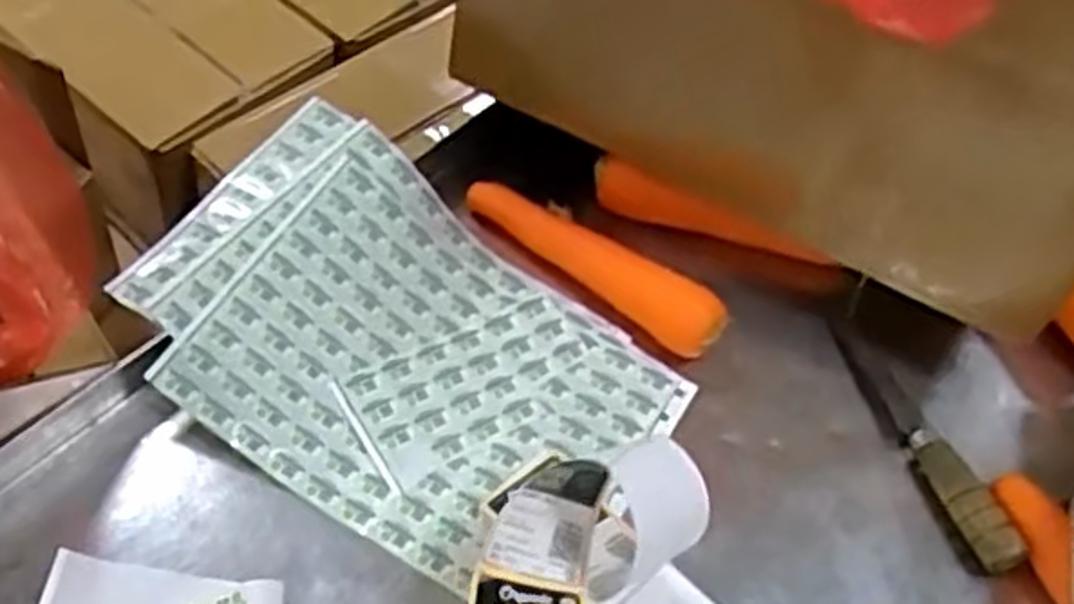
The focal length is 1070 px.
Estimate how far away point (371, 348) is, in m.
0.691
